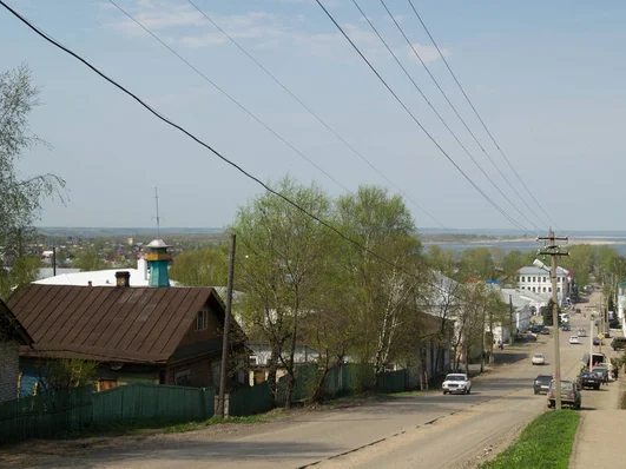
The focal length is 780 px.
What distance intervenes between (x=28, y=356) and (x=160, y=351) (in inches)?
223

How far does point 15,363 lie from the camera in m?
25.9

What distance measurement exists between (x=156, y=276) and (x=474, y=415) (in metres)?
20.2

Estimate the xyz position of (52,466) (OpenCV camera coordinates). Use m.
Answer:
(-6.08, 5.41, 18.32)

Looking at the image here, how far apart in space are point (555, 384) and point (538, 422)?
32.8 ft

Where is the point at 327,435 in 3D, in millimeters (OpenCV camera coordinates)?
(458, 6494, 25199)

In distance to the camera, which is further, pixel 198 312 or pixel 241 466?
pixel 198 312

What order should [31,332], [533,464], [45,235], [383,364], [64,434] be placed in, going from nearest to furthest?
[533,464]
[45,235]
[64,434]
[31,332]
[383,364]

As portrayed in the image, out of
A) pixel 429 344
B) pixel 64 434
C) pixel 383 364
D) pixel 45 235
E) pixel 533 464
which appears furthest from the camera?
pixel 429 344

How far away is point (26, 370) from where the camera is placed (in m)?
32.7

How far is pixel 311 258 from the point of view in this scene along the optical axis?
3388cm

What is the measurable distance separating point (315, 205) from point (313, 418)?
10.9m

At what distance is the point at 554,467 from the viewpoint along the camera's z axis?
1586 cm

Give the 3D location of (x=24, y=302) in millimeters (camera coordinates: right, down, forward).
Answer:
(-13220, 3105, 35934)

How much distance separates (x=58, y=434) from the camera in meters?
23.5

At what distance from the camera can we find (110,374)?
31979mm

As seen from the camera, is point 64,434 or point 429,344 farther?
point 429,344

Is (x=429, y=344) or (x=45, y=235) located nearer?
(x=45, y=235)

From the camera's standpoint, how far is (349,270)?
4731 centimetres

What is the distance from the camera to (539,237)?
40380 mm

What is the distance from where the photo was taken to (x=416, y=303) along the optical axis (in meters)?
48.5

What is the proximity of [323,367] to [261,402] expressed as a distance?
15.2 feet

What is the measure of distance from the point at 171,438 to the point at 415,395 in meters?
26.8
